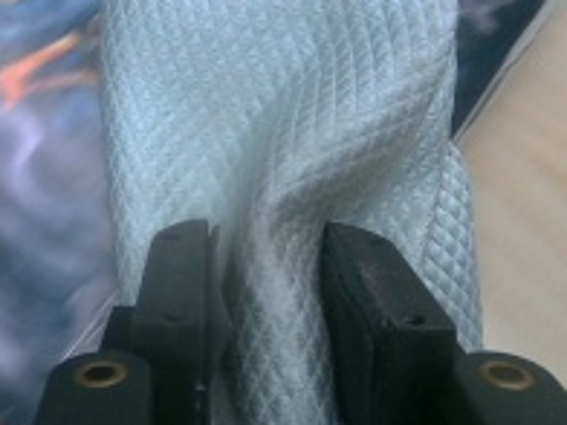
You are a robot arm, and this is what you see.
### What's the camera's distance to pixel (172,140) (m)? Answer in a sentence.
Measured from the camera, pixel (172,140) is 0.098 m away.

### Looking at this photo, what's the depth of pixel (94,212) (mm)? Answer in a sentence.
Seen from the camera, pixel (94,212) lies at a depth of 117 mm.

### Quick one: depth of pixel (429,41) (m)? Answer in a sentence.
Seen from the camera, pixel (429,41) lies at a depth of 0.096 m.

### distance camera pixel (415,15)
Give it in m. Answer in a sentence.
Looking through the camera, pixel (415,15) is about 0.097 m away.

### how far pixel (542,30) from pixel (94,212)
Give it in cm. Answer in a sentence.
As the crow flies, pixel (542,30) to pixel (94,212) is 11.7 cm.

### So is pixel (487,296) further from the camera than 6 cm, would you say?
Yes.

